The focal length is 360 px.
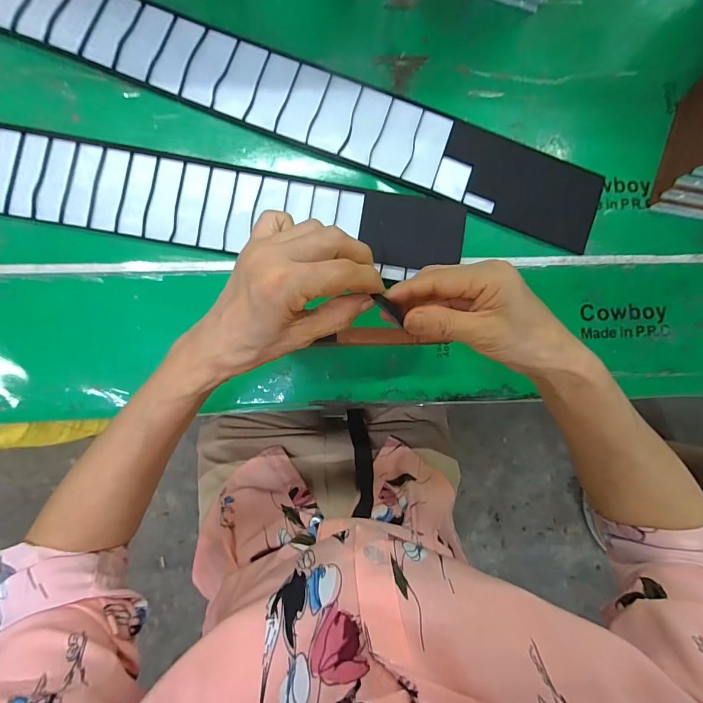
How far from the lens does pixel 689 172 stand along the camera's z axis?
39.6 centimetres

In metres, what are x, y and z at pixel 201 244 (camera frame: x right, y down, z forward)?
(-0.162, -0.115, 0.367)

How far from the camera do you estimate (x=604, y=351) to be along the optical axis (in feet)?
1.428

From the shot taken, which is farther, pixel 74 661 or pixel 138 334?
pixel 138 334

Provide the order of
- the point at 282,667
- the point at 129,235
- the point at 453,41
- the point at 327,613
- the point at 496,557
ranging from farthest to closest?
the point at 496,557, the point at 453,41, the point at 129,235, the point at 327,613, the point at 282,667

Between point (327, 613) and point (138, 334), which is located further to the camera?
point (138, 334)

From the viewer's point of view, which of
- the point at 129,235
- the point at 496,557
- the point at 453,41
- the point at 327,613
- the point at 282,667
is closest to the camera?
the point at 282,667

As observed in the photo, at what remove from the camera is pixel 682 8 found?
0.467 metres

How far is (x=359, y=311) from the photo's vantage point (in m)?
0.220

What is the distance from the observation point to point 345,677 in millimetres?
180

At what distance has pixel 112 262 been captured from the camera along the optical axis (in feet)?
1.166

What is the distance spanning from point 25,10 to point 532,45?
581 millimetres

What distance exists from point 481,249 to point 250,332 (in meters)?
0.313

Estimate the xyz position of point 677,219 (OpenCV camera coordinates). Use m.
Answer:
(0.382, -0.158, 0.448)

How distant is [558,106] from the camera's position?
432mm

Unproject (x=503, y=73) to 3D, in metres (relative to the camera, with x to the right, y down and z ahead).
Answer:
(0.178, -0.334, 0.429)

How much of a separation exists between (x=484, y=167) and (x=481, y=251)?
3.78 inches

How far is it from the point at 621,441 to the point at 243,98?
472 millimetres

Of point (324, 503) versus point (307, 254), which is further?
point (324, 503)

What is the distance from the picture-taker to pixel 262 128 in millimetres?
380

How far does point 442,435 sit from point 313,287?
1.392 ft

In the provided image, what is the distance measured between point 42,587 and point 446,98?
0.559 m

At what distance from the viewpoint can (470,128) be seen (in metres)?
0.415
